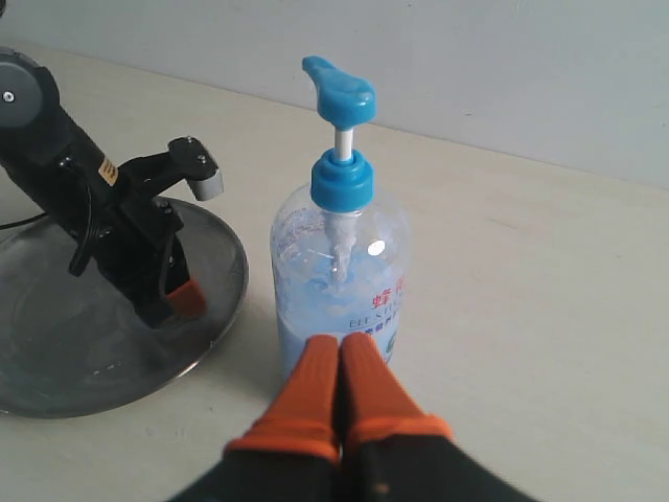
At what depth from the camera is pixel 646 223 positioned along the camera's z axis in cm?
57.5

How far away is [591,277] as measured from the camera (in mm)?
514

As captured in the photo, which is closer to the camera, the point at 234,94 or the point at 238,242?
the point at 238,242

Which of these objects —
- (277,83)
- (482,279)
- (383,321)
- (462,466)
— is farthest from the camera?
(277,83)

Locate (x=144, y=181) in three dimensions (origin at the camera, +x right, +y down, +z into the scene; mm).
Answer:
(-142, -37, 390)

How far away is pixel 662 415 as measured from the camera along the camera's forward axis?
0.408m

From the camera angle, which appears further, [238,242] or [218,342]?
[238,242]

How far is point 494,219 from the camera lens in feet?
1.894

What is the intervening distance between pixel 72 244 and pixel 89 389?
0.592 feet

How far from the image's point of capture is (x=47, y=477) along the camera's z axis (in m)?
0.371

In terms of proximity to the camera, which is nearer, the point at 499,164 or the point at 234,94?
the point at 499,164

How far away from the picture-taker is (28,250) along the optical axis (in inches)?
20.99

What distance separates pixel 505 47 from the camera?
1.915 ft

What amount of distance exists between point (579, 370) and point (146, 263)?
0.365 m

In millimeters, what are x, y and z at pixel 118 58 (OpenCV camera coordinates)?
(-347, -279, 841)

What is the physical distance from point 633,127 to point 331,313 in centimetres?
46.9

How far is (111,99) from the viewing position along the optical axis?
76.3 cm

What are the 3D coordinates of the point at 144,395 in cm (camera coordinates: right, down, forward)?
(-14.6, 12.8, 40.2)

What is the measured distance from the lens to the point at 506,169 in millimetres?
645

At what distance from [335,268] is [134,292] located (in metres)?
0.194

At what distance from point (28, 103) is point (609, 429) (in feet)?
1.533

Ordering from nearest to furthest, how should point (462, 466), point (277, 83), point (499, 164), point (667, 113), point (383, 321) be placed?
point (462, 466) → point (383, 321) → point (667, 113) → point (499, 164) → point (277, 83)

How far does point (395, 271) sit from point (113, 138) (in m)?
0.527
